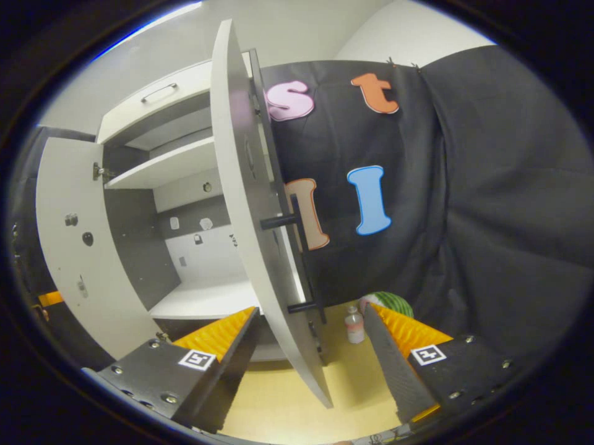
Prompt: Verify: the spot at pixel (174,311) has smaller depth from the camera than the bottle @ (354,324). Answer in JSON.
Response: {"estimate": true}

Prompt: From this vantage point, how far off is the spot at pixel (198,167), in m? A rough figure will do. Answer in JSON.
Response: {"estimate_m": 0.58}

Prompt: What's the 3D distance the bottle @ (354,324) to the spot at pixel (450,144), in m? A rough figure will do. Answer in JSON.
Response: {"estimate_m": 0.96}

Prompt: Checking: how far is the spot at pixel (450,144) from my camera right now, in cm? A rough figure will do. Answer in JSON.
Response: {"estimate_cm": 61}

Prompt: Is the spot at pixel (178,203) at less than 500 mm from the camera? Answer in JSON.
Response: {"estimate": false}

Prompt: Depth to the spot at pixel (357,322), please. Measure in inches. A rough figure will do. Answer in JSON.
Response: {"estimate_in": 26}

